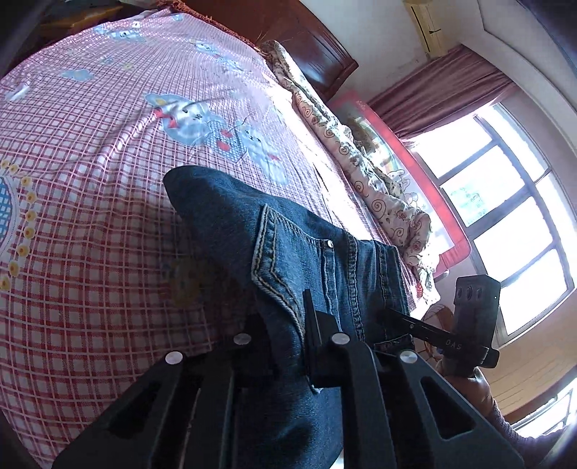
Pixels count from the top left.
What's the distance from my viewpoint to pixel (375, 156)?
A: 6538 mm
B: 1505 mm
C: 3137 mm
D: 13626 mm
Answer: B
Determine the additional camera distance of pixel (352, 247) over pixel (398, 367).
A: 157 mm
B: 346 mm
Answer: A
What's the range from the camera to pixel (454, 333)?
A: 117 mm
B: 405 mm
C: 753 mm
D: 217 mm
Answer: D
